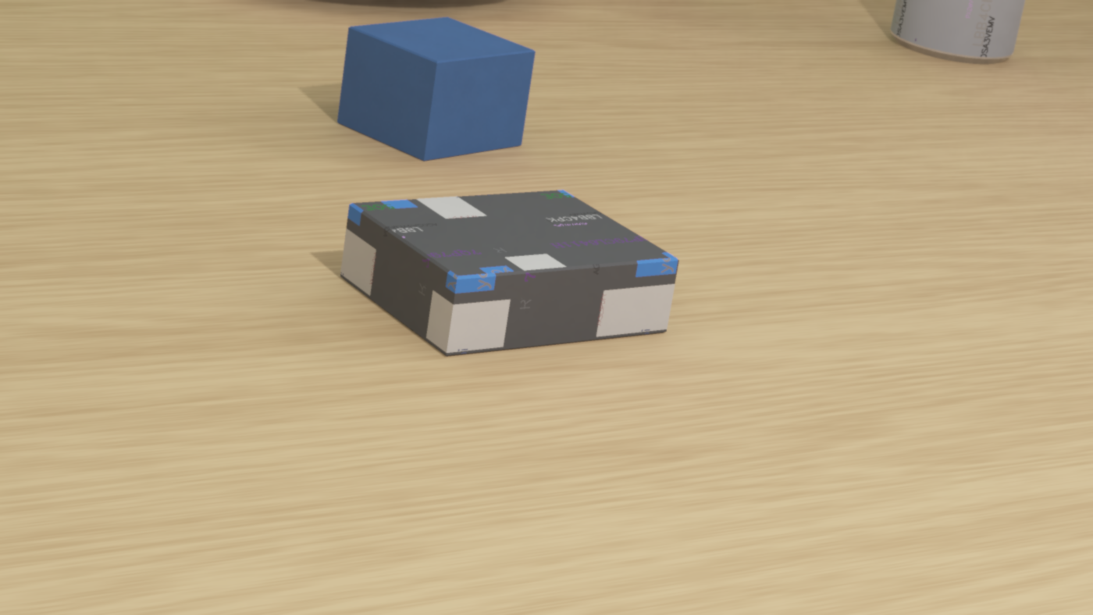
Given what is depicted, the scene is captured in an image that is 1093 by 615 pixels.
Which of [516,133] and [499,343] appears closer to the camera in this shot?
[499,343]

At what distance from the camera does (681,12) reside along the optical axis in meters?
1.210

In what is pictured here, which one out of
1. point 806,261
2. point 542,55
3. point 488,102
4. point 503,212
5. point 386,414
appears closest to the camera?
point 386,414

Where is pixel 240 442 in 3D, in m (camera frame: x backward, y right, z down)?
(-0.630, -0.084, 0.037)

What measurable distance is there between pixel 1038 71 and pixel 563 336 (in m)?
0.550

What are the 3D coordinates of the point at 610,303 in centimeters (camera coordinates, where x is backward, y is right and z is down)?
(-73.9, 2.1, -0.1)

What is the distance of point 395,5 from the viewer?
113.0 cm

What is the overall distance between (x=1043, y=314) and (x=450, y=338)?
24.5 cm

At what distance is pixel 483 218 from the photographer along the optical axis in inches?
29.79

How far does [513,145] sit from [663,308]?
0.197 meters

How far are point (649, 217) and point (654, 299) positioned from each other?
127 millimetres

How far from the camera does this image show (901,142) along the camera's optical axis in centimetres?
102.9

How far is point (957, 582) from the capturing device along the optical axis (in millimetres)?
614

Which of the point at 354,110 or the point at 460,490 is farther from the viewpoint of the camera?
the point at 354,110

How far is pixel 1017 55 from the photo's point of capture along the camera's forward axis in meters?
1.232

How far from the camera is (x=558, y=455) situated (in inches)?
25.72

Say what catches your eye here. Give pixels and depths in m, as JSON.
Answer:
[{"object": "box", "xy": [507, 271], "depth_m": 0.712}]

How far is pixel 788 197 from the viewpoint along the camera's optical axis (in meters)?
0.924
